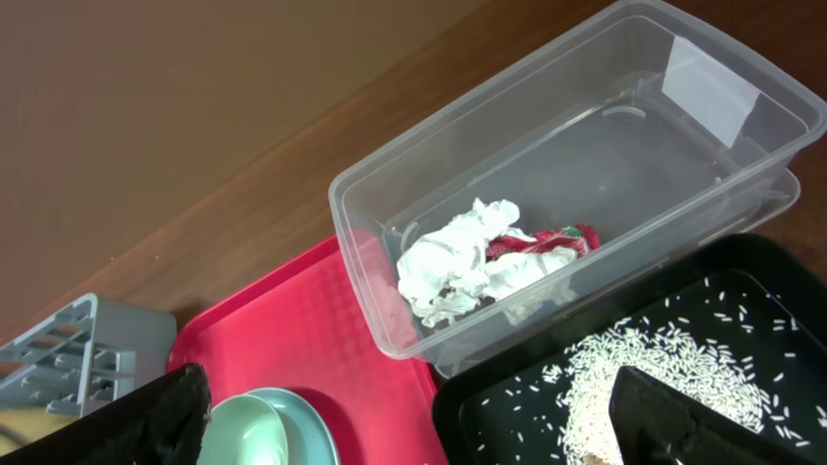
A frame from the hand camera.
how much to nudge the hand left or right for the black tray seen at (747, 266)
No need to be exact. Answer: right 248 millimeters
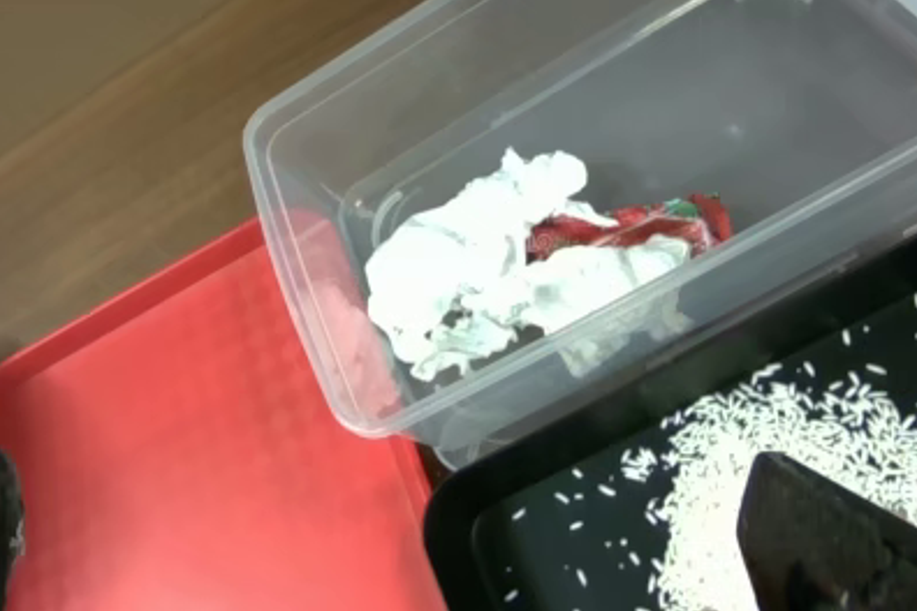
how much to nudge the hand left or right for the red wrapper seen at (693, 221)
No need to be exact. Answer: right 142 millimeters
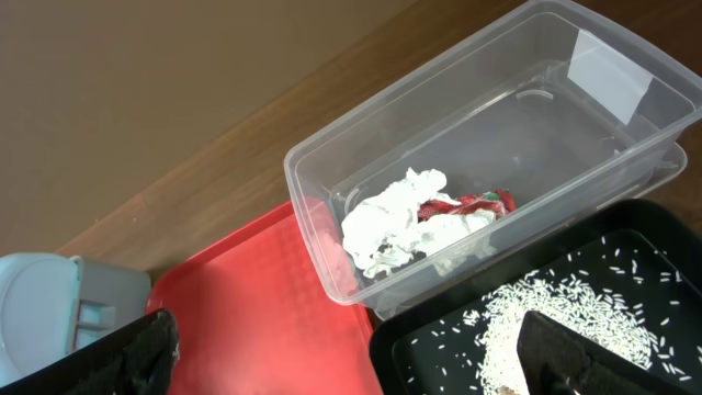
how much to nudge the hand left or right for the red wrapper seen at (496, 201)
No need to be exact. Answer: right 144 millimeters
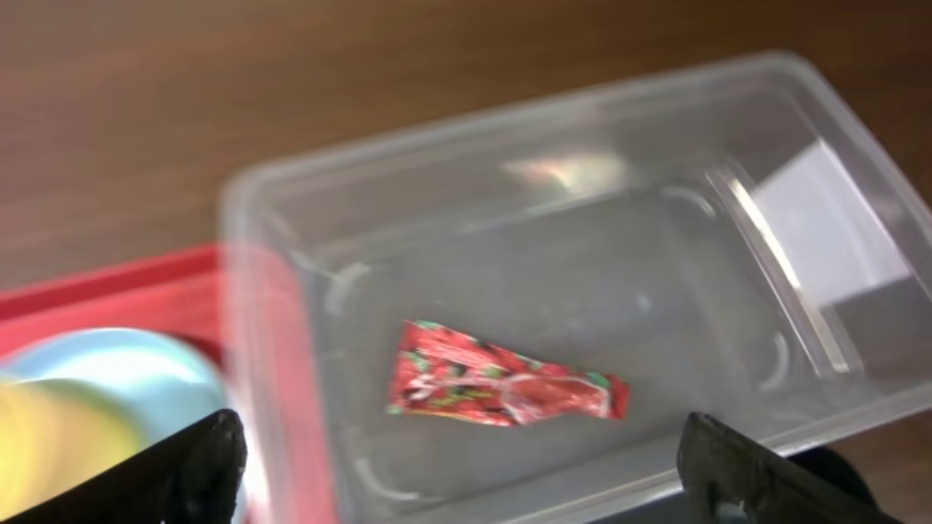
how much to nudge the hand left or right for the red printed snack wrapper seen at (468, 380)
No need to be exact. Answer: right 3 millimeters
